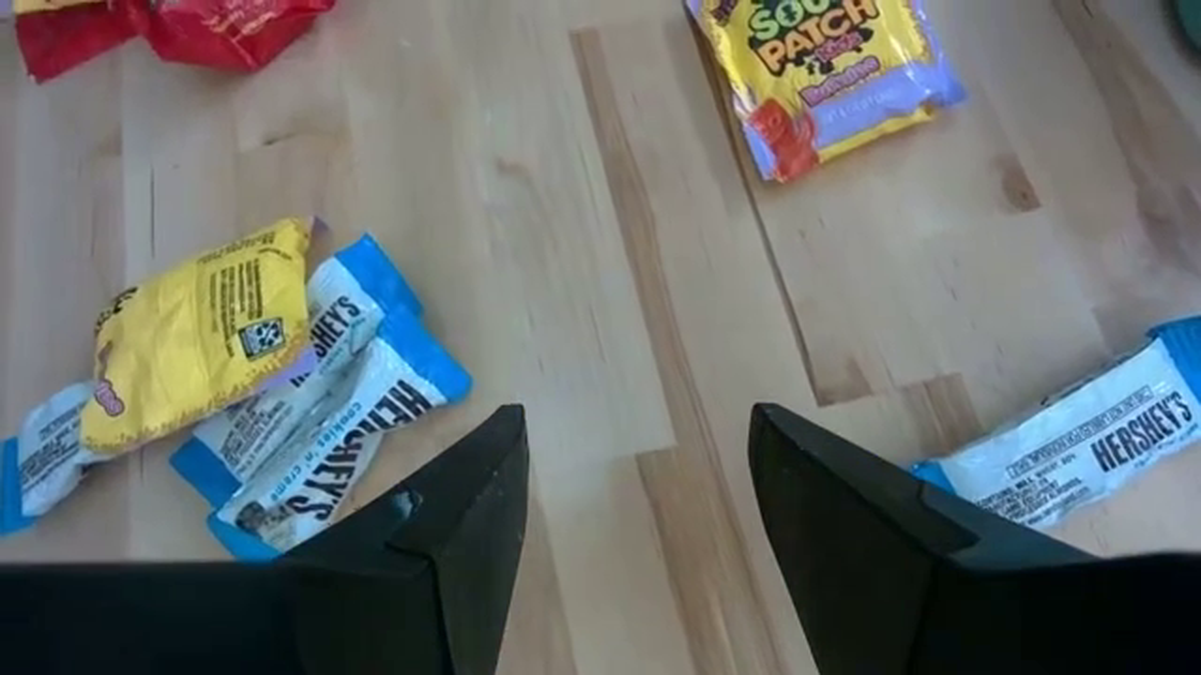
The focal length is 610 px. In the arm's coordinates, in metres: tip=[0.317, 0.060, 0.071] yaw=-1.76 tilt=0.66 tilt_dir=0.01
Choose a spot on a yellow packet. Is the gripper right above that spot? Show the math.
Yellow packet: pixel (201, 330)
Spot straight below the gripper: (674, 469)
Offset right in the image ≈ -0.132 m
Offset up in the image ≈ 0.038 m
Image right, in the arm's axes = (cos(yaw), sin(yaw)) = (cos(-1.76), sin(-1.76)) = (-0.188, -0.982)
Image up, in the arm's axes = (-sin(yaw), cos(yaw)) = (0.982, -0.188)
Move = offset right · image right + offset up · image up = -0.132 · (-0.188, -0.982) + 0.038 · (0.982, -0.188) = (0.062, 0.122) m
Goal = tip + move = (0.317, 0.060) + (0.062, 0.122) = (0.379, 0.182) m
Length of the move = √(0.062² + 0.122²) = 0.137 m
Lined up (within 0.02 m)? 0.137 ≥ 0.02, so no
